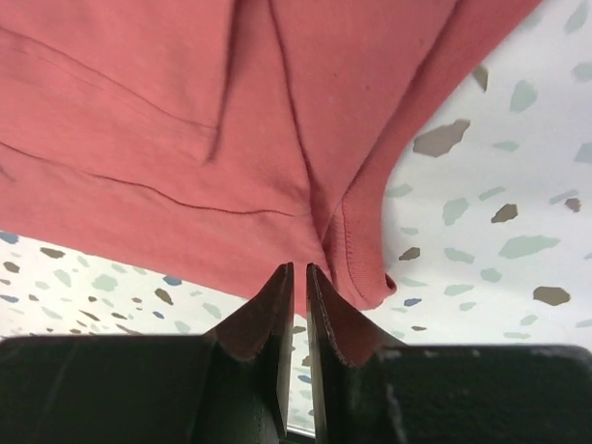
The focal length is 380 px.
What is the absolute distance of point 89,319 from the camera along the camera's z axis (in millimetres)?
330

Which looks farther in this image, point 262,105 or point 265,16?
point 262,105

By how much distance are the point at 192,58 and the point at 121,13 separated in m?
0.027

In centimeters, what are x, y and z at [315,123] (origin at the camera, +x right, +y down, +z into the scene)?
(0.7, -3.8, 14.5)

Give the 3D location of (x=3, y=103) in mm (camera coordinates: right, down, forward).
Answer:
(-128, -52, 166)

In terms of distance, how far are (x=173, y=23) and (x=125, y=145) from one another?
64mm

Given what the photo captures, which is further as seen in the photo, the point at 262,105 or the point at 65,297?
the point at 65,297

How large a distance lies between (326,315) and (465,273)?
0.131 meters

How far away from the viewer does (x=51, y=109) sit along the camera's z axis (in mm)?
164

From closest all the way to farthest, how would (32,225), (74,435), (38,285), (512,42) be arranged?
(74,435)
(512,42)
(32,225)
(38,285)

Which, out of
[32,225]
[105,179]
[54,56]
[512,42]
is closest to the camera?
[512,42]

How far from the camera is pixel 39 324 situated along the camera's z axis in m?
0.361

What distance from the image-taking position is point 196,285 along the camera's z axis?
25.7cm

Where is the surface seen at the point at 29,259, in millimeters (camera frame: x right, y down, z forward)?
(-197, 27, 280)

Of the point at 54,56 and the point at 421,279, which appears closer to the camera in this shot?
the point at 54,56

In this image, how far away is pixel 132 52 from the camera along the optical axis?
0.450 ft

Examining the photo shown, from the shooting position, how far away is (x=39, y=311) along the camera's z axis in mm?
340

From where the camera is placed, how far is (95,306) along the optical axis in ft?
1.017

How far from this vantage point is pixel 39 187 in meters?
0.203

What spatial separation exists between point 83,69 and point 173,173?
0.172ft

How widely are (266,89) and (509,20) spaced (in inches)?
3.18

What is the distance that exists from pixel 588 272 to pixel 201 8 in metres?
0.203

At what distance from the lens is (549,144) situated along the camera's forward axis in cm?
14.0
